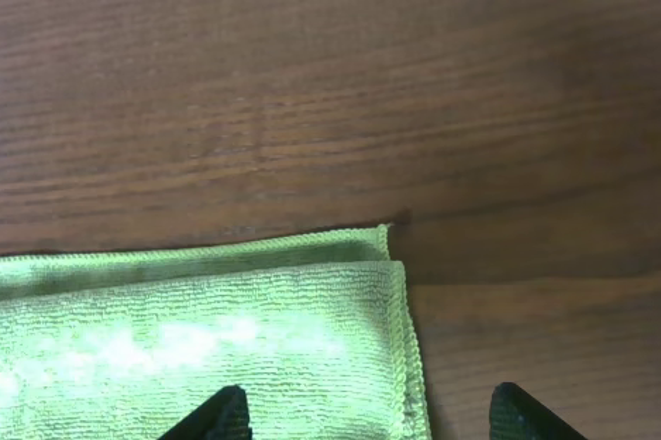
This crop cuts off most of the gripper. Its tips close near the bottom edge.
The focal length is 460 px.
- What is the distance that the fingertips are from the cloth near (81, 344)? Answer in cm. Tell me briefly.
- About 13cm straight-line.
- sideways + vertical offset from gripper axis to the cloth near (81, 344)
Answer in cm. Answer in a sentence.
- Move the gripper 11cm left and 3cm down.
